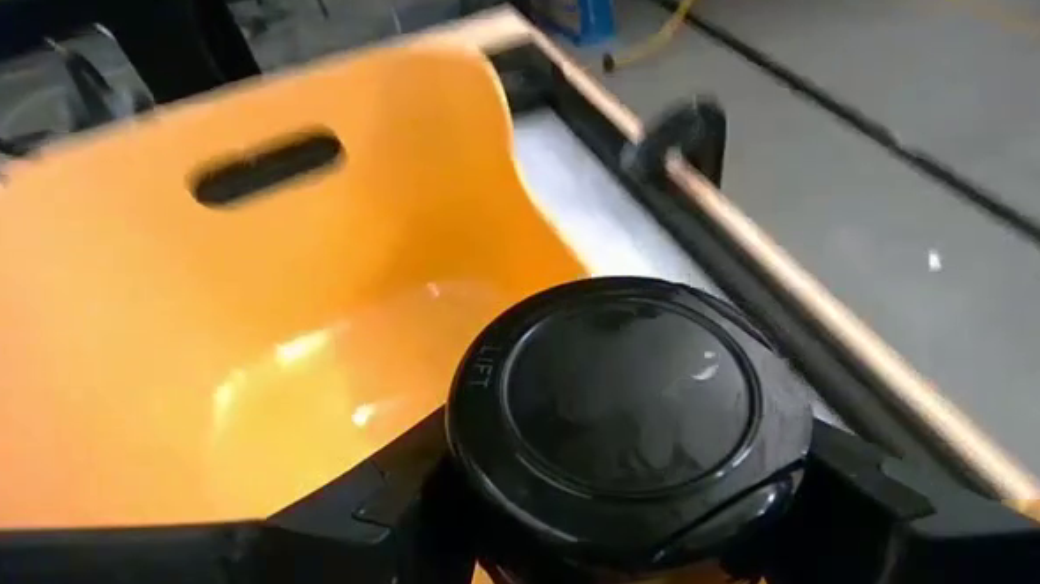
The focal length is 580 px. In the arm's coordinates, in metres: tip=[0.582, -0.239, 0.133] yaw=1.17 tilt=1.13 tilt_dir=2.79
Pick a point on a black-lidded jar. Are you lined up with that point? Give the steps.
Black-lidded jar: pixel (624, 415)
Spot straight below the gripper: (617, 406)
Offset right in the image ≈ 0.000 m
Offset up in the image ≈ -0.021 m
Image right, in the arm's axes = (cos(yaw), sin(yaw)) = (cos(1.17), sin(1.17)) = (0.390, 0.921)
Image up, in the arm's axes = (-sin(yaw), cos(yaw)) = (-0.921, 0.390)
Move = offset right × image right + offset up × image up = 0.000 × (0.390, 0.921) + (-0.021) × (-0.921, 0.390) = (0.019, -0.008) m
New position = tip + move = (0.582, -0.239) + (0.019, -0.008) = (0.601, -0.247) m
Distance to move = √(0.019² + (-0.008)²) = 0.021 m
Lined up (within 0.02 m)? 0.021 ≥ 0.02, so no
